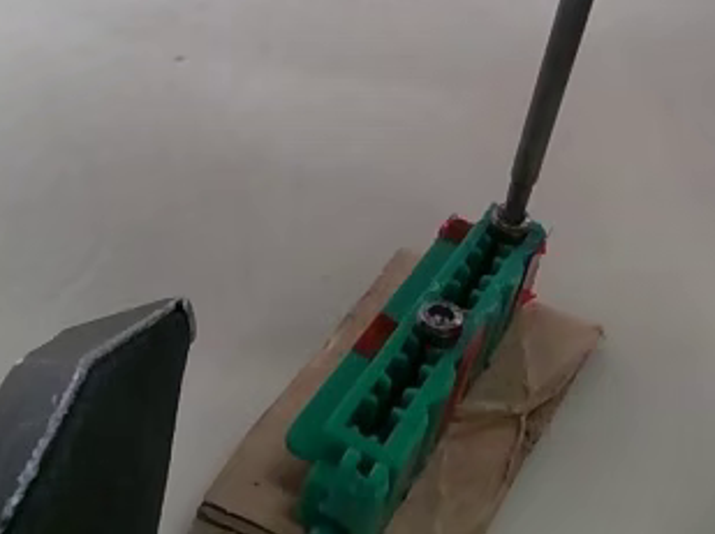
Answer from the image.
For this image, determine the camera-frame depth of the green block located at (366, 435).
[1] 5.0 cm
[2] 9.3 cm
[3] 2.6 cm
2
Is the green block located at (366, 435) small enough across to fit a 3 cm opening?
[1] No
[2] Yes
2
